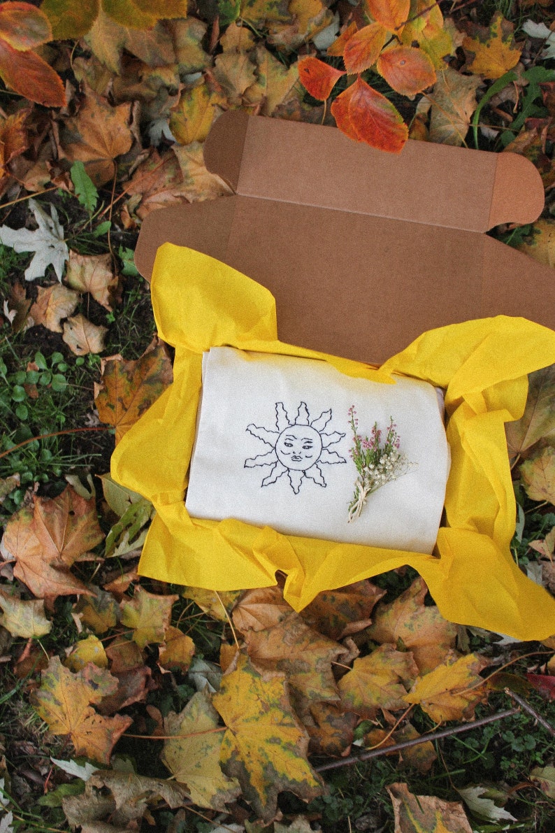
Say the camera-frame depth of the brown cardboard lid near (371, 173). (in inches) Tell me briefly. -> 31.2 inches, roughly.
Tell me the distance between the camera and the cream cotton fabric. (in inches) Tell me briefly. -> 28.8 inches or so.
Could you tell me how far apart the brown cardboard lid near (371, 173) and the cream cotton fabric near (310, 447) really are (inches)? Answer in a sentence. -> It's about 11.2 inches.
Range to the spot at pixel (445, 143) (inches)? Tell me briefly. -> 32.4 inches, roughly.
